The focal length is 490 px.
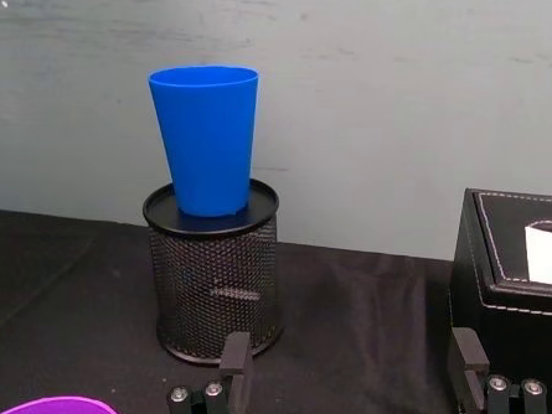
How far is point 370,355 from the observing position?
0.325m

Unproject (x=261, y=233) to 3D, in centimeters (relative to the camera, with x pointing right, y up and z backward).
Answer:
(-0.8, -1.6, -29.3)

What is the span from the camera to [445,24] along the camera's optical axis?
617 mm

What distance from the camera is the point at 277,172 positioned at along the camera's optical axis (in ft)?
2.519

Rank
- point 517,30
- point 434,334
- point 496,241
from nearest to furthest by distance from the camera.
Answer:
1. point 496,241
2. point 434,334
3. point 517,30

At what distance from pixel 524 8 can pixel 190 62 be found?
0.462 m

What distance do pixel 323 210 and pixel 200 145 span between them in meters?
0.519

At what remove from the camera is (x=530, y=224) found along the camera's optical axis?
0.281 metres

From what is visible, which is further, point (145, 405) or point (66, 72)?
point (66, 72)

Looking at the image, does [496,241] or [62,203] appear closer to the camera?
[496,241]

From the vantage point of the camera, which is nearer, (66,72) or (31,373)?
(31,373)

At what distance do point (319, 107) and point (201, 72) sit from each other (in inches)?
16.46

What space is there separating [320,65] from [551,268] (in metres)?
0.503

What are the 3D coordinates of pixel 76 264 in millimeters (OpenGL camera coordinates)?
(-169, -49, -431)

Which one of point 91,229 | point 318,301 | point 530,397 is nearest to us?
point 530,397

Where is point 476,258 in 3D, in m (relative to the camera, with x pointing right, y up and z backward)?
(0.112, -0.029, -0.265)

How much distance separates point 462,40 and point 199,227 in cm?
50.2

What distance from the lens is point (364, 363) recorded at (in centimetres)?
31.8

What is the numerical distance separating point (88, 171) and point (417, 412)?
0.712 m

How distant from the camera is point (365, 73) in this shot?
2.196 ft

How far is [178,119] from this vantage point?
270 mm

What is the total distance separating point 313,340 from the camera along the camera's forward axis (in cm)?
33.9

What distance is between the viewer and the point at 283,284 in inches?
15.75
